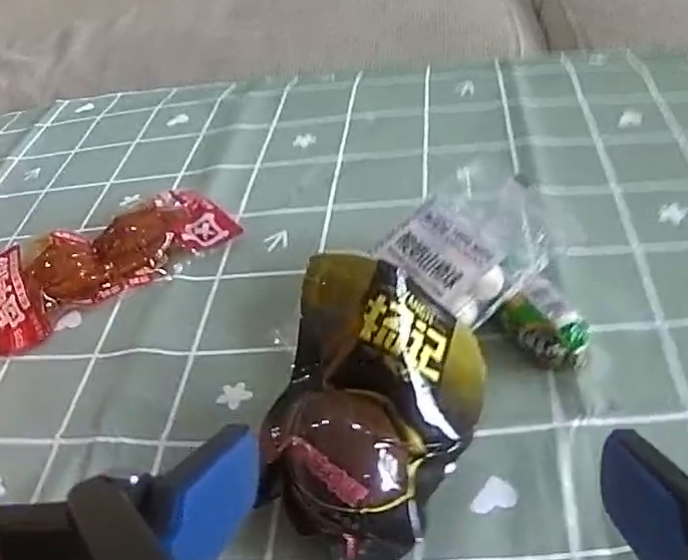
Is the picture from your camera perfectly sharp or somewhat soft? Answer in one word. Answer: Soft
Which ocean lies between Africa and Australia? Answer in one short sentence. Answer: The Indian Ocean lies between Africa and Australia.
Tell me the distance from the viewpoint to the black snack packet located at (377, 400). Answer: 23.1 cm.
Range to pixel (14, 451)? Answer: 27.5 cm.
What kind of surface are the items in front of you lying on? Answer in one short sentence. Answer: They are lying on a green cloth with a white grid and small white shapes.
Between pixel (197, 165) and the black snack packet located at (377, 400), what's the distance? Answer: 24.5 cm.
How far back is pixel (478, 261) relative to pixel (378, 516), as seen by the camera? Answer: 5.0 cm.
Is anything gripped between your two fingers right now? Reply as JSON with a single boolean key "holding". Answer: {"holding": false}
